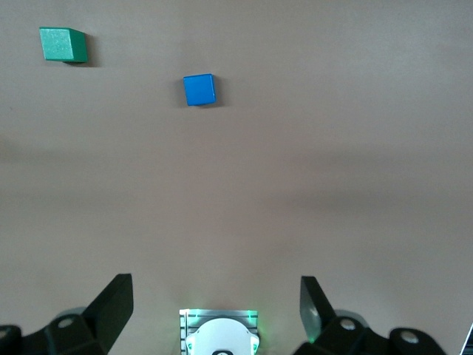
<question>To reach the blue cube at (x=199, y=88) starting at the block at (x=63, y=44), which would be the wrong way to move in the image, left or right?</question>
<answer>Left</answer>
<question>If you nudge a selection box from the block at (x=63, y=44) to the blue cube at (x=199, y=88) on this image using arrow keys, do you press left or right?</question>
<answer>Right</answer>
